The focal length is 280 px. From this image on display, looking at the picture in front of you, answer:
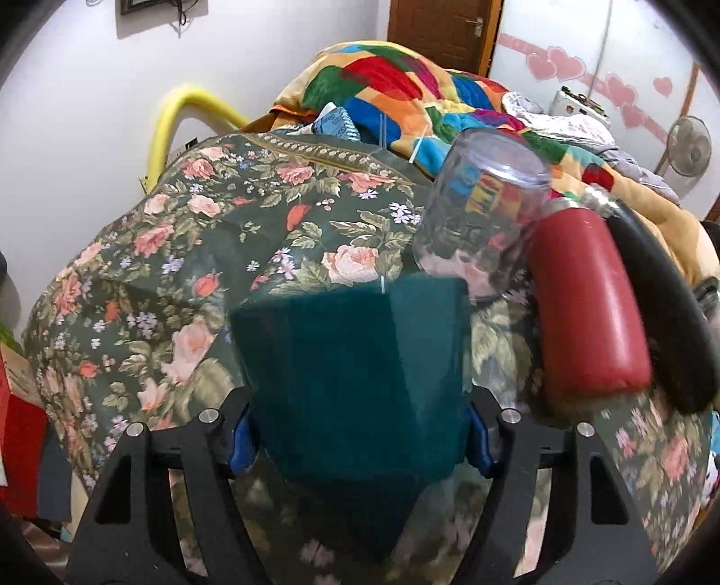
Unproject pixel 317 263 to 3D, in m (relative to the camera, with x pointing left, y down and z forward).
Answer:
(0.025, -0.015, 0.161)

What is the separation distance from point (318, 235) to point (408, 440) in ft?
0.45

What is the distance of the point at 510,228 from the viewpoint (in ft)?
0.38

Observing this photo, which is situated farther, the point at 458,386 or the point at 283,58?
the point at 283,58

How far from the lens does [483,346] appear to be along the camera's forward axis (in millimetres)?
134

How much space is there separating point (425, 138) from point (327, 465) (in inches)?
17.47

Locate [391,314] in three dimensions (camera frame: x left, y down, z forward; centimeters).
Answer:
(-0.7, 0.5, 6.1)

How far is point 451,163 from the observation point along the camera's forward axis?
4.54 inches

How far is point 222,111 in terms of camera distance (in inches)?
33.84

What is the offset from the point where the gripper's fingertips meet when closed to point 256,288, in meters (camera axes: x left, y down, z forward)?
(0.058, -0.036, 0.016)

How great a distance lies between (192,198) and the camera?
24.5 centimetres

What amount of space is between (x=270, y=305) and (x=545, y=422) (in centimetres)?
13.9

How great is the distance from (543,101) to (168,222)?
2.01 m

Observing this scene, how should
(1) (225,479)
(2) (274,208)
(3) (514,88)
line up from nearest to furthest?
(1) (225,479) < (2) (274,208) < (3) (514,88)

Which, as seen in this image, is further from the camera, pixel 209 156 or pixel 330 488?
pixel 209 156

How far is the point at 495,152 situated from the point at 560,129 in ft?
2.39

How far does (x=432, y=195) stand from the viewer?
5.33 inches

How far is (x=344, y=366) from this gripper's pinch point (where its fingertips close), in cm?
7.0

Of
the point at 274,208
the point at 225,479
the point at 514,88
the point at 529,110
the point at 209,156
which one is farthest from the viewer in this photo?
the point at 514,88

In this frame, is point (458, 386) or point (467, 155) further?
point (467, 155)

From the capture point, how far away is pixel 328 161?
0.36 meters

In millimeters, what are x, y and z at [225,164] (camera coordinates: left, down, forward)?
(205, -191, 354)

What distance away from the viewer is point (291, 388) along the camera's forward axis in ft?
0.22

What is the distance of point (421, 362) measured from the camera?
0.208 ft

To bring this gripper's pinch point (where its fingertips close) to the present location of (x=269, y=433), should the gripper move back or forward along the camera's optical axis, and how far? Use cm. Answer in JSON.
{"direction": "back", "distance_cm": 5.9}

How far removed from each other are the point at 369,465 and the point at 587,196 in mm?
207

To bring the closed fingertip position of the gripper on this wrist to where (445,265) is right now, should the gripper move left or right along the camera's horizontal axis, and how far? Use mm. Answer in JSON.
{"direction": "right", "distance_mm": 46}
